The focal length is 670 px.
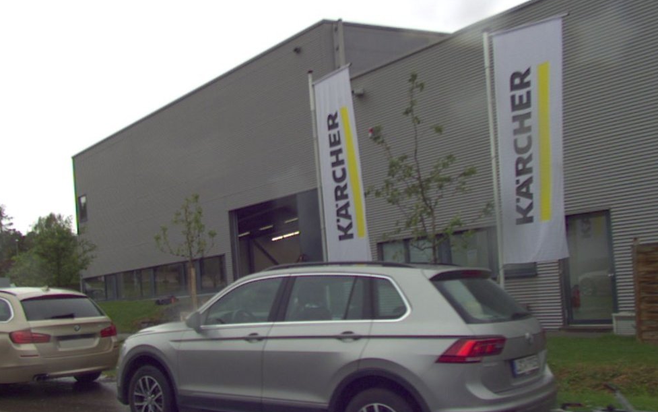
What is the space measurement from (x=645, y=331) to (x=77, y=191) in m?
31.1

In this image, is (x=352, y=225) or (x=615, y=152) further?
(x=615, y=152)

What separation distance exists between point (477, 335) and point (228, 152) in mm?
21913

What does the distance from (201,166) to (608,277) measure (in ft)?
52.2

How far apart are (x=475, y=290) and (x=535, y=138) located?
7649mm

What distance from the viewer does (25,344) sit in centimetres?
828

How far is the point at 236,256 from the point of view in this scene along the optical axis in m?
25.7

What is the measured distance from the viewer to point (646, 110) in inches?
595

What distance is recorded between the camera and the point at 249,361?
5662 millimetres

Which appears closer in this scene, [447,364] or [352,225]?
[447,364]

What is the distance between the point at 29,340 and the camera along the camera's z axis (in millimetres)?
8318

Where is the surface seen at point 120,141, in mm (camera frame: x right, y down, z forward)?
(-10245, -3075, 32564)

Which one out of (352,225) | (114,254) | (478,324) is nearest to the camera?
(478,324)

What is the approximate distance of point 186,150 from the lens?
92.5ft

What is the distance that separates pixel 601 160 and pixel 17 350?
12.7 m

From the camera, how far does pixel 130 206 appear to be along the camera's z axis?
3168cm

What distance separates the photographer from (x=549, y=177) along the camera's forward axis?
11.6 m

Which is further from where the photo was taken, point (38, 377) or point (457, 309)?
point (38, 377)

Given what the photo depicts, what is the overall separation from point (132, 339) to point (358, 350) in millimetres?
2774

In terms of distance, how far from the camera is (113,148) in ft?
108

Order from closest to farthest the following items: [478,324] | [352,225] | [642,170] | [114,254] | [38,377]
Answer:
1. [478,324]
2. [38,377]
3. [352,225]
4. [642,170]
5. [114,254]

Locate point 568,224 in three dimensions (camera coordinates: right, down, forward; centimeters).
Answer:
(384, 32, 1138)

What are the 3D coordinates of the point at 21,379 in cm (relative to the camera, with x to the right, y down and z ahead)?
(-397, 215, 814)
